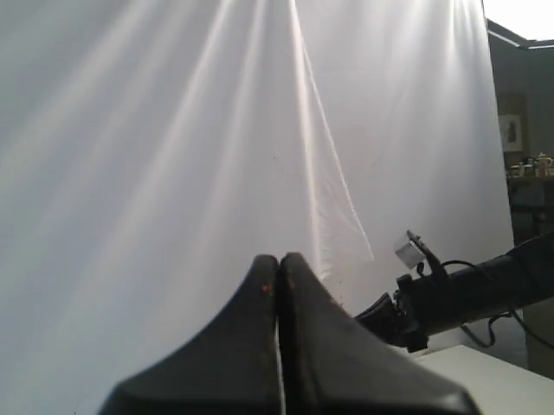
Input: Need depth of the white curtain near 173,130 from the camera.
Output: 0.714 meters
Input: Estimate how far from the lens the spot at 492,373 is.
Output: 0.846 meters
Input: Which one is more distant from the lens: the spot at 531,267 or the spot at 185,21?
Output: the spot at 185,21
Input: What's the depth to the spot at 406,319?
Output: 0.468 meters
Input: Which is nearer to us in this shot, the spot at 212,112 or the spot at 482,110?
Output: the spot at 212,112
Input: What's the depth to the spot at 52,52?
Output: 0.643 meters
